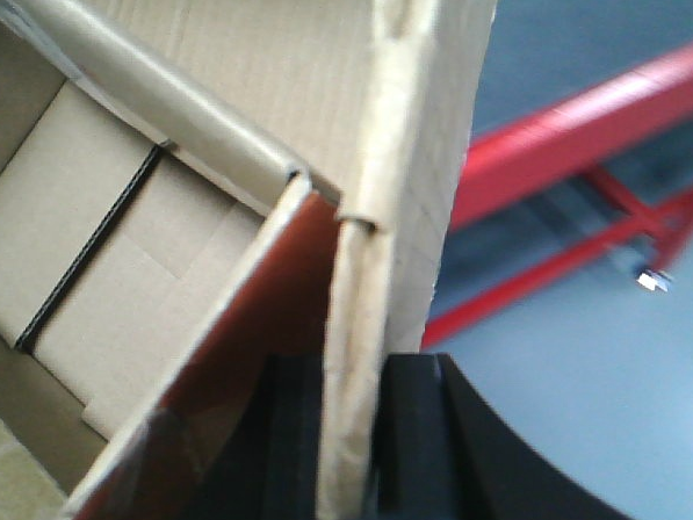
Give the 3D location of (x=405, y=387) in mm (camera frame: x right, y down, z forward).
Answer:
(9, 20, 93)

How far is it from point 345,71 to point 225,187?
0.264ft

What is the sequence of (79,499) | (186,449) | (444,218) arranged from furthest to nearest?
(444,218), (186,449), (79,499)

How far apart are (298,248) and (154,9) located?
0.220 meters

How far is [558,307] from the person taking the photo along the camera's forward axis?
45.35 inches

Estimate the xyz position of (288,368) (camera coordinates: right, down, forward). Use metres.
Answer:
(-0.010, 0.018, 0.098)

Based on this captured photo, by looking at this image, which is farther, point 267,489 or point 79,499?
point 79,499

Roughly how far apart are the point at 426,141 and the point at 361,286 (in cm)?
3.6

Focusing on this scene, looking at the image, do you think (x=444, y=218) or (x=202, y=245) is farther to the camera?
(x=202, y=245)

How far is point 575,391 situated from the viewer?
1.080 m

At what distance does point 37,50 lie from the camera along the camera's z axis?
0.302 meters

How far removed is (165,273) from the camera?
0.930 ft

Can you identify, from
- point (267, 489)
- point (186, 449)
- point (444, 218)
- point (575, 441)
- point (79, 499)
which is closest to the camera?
point (267, 489)

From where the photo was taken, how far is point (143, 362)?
0.281m

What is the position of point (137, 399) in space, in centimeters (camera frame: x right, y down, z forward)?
(-9.9, 6.6, 27.6)

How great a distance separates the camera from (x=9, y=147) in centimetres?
31.7

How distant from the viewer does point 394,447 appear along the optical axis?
8.2 cm

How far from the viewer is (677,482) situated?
41.26 inches

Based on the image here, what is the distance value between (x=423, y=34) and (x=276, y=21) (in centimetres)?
20.9

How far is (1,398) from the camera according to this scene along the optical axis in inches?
10.11

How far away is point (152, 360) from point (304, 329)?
16.8 cm

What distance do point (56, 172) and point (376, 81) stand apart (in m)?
0.274

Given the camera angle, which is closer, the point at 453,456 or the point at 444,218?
the point at 453,456
